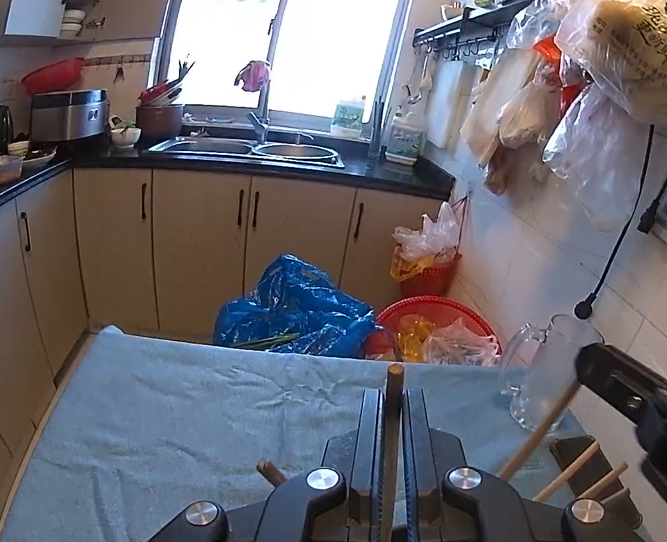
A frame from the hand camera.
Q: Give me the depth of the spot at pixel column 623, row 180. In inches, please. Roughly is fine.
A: 21
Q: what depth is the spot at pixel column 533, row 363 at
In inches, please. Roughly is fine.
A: 18
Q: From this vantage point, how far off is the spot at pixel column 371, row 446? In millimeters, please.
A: 87
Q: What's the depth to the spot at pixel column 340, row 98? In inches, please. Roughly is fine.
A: 71
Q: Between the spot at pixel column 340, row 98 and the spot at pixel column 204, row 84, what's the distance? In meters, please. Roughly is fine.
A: 0.69
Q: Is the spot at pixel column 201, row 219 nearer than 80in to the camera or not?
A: yes
